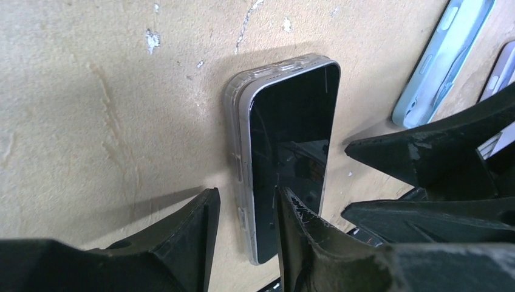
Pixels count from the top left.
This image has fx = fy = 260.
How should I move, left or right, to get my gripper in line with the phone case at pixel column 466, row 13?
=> Right
